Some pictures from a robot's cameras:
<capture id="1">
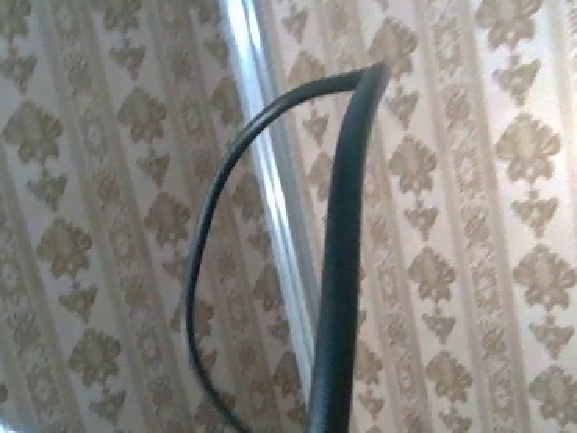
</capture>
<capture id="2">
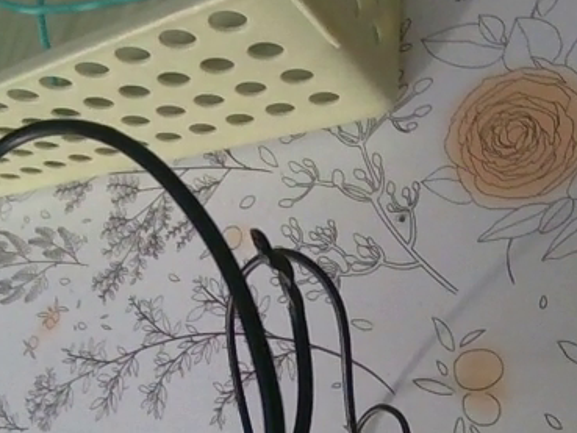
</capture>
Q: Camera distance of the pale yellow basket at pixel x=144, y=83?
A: ~169mm
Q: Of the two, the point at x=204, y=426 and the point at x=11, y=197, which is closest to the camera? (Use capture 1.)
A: The point at x=11, y=197
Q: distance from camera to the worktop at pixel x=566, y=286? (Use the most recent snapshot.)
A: ~156mm
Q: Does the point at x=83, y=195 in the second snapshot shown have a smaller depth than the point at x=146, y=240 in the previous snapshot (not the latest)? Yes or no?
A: Yes
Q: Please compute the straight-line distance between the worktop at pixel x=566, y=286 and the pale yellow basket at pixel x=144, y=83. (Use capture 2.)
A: ~123mm
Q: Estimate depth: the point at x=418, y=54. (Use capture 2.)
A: ~196mm
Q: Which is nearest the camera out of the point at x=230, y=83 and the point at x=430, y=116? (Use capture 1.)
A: The point at x=430, y=116
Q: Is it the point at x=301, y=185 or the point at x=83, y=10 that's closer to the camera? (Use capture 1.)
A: The point at x=83, y=10
